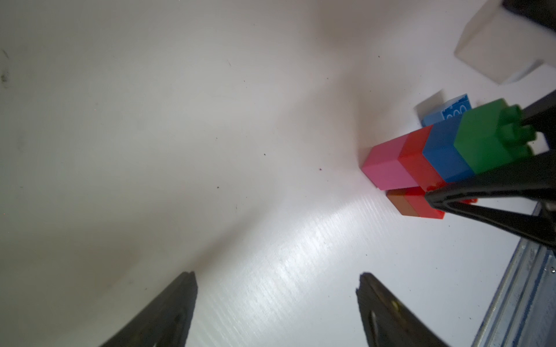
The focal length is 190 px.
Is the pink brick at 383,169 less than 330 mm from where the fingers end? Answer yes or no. Yes
